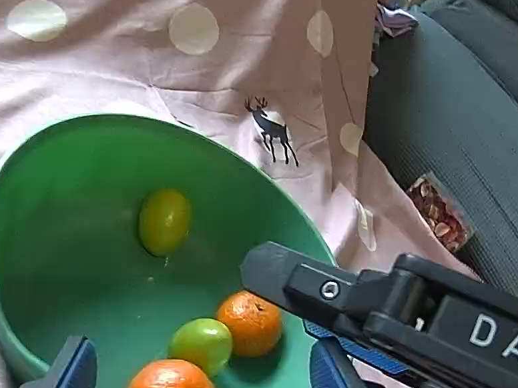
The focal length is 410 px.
Which way the yellow-green fruit @ (165,221) moves to reach the snack packet, left or right in the image: right.
Pushing the green fruit @ (202,345) to the snack packet moves it, in depth from the camera, farther
The translation of the green fruit @ (202,345) that puts it where the yellow-green fruit @ (165,221) is, in camera coordinates, is 2.5 cm left, 6.8 cm up and 6.2 cm forward.
